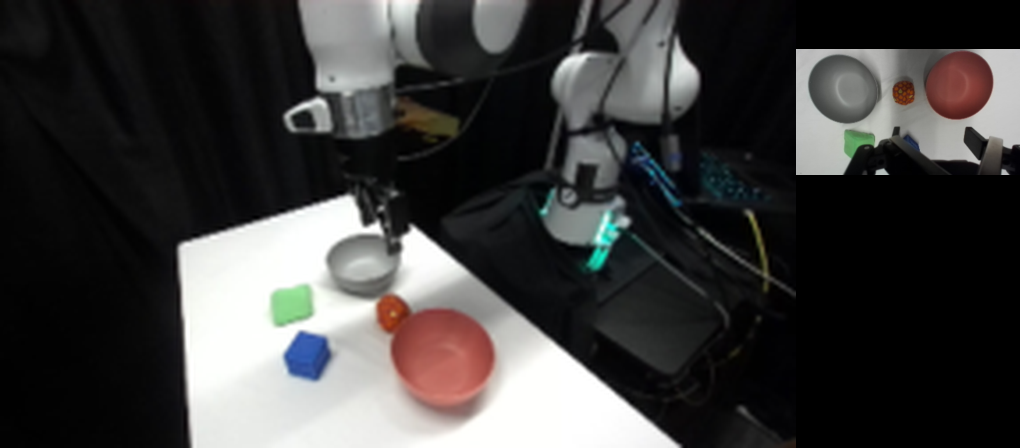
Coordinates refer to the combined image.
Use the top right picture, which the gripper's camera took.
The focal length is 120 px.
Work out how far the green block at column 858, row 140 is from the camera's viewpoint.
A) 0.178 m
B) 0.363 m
B)
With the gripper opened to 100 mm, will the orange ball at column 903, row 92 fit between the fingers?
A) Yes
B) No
A)
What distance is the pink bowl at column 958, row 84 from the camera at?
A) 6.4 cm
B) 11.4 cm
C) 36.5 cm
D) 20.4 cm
C)
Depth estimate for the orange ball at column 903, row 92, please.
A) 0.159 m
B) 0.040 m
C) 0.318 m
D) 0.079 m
C)
